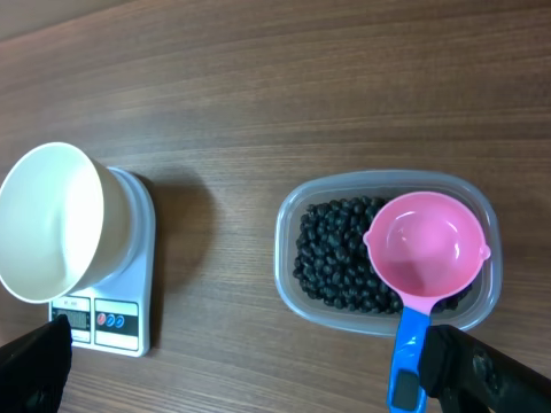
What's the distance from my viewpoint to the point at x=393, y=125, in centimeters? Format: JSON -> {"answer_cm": 36.8}
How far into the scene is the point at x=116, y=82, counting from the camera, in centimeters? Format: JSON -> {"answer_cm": 50.1}
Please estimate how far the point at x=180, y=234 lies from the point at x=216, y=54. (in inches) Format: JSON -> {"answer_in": 8.8}
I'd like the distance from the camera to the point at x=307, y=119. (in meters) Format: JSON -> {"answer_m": 0.398}
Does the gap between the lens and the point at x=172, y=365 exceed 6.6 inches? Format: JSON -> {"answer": true}
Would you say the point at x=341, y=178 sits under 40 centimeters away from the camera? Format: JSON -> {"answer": true}
